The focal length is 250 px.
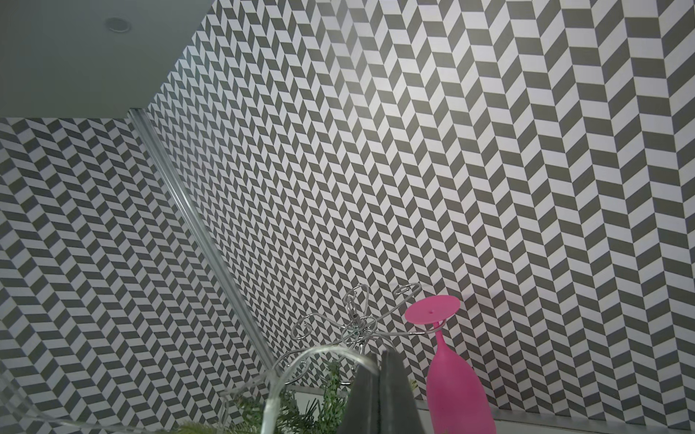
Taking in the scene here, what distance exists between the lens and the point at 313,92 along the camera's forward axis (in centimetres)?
44.6

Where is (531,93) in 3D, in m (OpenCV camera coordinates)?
(0.226, -0.141, 0.297)

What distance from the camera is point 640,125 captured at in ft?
0.848

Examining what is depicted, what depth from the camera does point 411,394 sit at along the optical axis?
0.067 metres

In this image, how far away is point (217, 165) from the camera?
25.57 inches

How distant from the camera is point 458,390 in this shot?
11.45 inches

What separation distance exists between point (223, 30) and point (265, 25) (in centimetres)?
11.1

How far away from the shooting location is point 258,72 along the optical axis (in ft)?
1.605

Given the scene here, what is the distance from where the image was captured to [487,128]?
331 millimetres

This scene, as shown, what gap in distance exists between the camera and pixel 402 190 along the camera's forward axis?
0.423 m

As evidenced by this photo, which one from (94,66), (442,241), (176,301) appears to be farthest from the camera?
(176,301)

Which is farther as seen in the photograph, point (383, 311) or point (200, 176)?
point (200, 176)

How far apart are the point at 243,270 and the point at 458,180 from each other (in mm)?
651

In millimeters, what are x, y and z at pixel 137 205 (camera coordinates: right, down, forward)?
(-591, -28, 715)

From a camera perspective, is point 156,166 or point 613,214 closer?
point 613,214

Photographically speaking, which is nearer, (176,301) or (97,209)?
(97,209)

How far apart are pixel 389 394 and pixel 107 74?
0.773m

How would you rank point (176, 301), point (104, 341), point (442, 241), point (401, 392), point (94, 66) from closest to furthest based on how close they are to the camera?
point (401, 392) < point (442, 241) < point (94, 66) < point (104, 341) < point (176, 301)

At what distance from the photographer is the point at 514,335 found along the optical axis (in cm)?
41.3

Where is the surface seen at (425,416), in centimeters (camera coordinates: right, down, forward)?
(16.7, 39.7, 50.9)

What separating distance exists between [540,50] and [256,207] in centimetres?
59.3

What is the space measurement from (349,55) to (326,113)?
9.3cm

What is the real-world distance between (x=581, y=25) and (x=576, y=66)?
37mm
